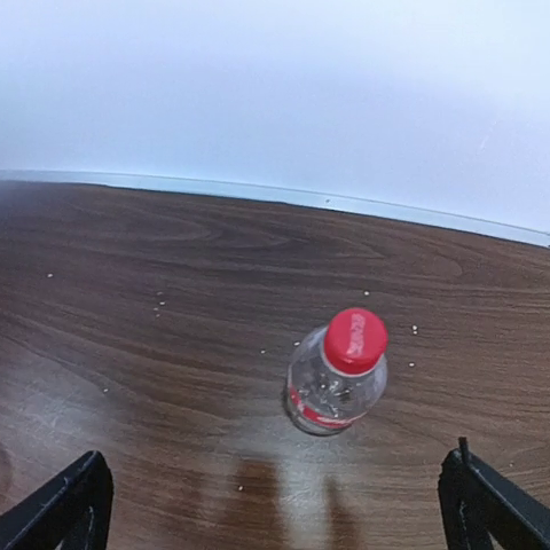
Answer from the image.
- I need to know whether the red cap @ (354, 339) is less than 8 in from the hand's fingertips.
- Yes
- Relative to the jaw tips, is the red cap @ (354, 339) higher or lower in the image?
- Higher
